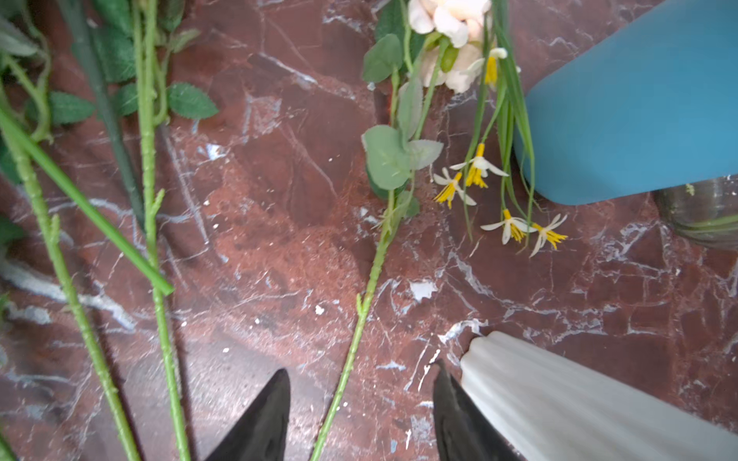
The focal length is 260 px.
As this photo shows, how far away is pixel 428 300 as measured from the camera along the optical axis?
20.1cm

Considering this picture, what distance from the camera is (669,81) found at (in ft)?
0.42

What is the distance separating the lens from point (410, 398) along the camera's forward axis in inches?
7.67

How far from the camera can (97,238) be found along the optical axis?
6.19 inches

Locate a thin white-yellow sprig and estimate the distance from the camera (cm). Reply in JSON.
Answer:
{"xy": [475, 171], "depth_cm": 17.2}

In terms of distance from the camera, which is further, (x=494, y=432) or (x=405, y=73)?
(x=405, y=73)

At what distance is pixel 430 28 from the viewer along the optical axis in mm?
173

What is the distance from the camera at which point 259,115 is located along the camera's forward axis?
7.14 inches

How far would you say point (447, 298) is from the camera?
0.672 feet

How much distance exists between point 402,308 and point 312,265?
0.242 ft

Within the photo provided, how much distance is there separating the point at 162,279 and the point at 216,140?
89mm

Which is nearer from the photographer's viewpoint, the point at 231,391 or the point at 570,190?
the point at 231,391

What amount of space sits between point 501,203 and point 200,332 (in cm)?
22.5

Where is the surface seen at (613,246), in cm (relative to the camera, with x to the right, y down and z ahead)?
(21.8, 1.3, 24.1)

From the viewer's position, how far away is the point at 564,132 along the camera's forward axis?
0.577 ft

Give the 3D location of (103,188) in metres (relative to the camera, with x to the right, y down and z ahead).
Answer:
(-0.167, -0.025, 0.159)

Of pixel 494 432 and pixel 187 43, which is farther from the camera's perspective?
pixel 187 43

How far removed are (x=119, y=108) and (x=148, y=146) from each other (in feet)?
0.10
